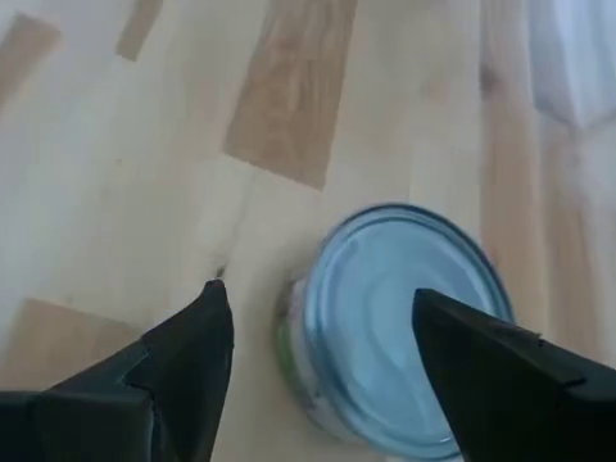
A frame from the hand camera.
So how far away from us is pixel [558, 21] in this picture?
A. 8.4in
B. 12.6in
B. 12.6in
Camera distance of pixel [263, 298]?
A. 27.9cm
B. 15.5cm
B. 15.5cm
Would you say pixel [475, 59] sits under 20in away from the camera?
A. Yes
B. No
A. Yes
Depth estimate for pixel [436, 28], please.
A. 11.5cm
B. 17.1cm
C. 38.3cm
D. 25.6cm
D. 25.6cm
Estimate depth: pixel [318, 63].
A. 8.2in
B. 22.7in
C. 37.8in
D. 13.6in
A. 8.2in
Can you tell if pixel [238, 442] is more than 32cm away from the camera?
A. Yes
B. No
B. No
